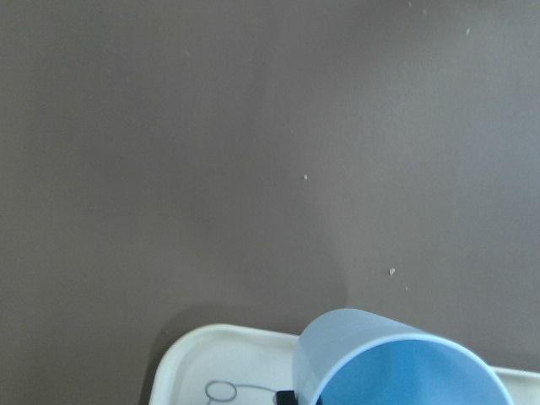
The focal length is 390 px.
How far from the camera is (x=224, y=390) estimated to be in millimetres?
230

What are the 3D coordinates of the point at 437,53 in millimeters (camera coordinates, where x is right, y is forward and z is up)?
(108, 253, 98)

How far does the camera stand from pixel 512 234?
0.838 feet

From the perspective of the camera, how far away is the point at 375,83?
0.247 meters

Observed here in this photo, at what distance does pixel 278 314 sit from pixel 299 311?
13 mm

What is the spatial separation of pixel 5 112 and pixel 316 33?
188 millimetres

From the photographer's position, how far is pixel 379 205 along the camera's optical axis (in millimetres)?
245

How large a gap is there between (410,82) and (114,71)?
182 mm

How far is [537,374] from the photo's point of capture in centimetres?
25.2

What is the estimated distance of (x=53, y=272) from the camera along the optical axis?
221 millimetres

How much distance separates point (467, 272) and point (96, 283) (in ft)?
0.744

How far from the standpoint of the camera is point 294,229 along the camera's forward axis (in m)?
0.238

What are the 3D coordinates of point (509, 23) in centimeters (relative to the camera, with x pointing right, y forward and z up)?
(16.0, 26.0, 12.1)

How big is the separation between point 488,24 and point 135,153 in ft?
0.793

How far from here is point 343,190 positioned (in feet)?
0.797

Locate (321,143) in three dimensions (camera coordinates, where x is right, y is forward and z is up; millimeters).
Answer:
(32, 242, 37)

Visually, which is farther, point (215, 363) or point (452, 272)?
point (452, 272)

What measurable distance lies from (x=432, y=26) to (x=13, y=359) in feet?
1.056

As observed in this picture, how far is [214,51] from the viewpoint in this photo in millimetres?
235

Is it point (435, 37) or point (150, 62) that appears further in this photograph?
point (435, 37)
